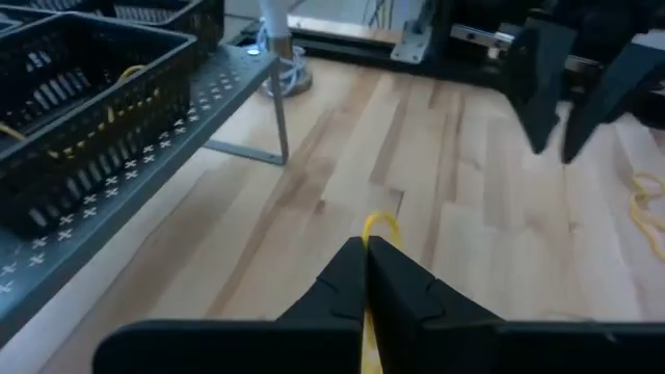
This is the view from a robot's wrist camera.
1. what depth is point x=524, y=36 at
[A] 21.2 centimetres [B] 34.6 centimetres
A
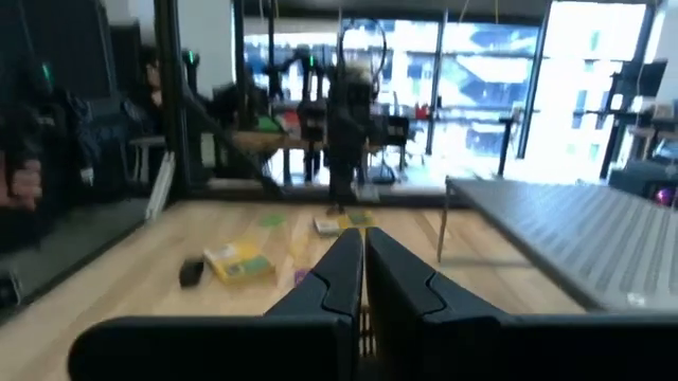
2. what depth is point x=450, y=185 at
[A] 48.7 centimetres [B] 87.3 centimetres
A
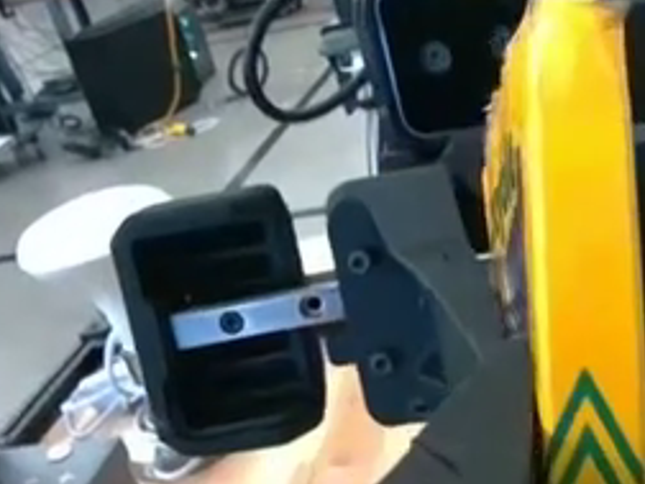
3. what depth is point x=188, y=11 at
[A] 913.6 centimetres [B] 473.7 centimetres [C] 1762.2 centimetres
B
